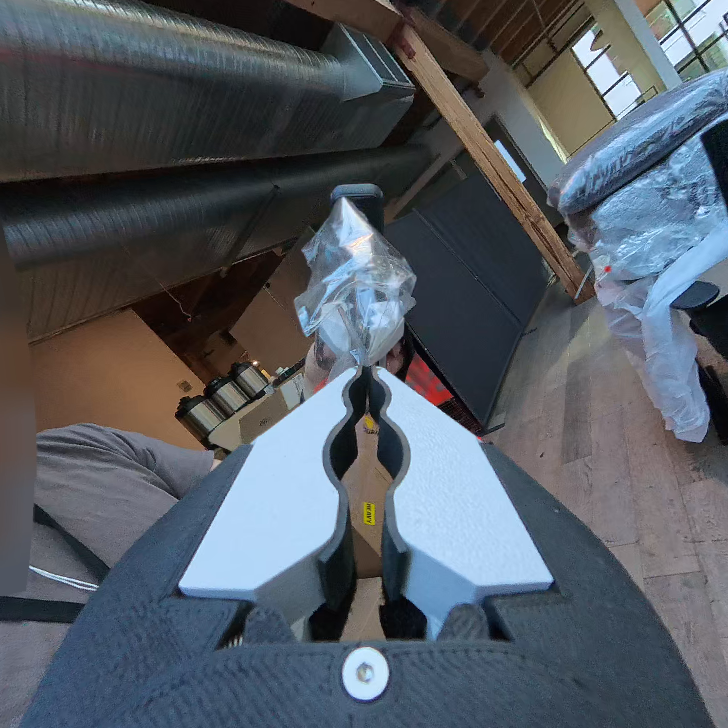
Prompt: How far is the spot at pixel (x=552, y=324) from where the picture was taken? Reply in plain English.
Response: About 13.0 feet.

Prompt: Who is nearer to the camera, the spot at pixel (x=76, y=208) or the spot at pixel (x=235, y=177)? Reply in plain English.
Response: That's the spot at pixel (x=76, y=208).

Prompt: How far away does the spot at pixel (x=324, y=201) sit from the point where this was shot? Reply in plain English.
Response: Estimated at 14.9 feet.

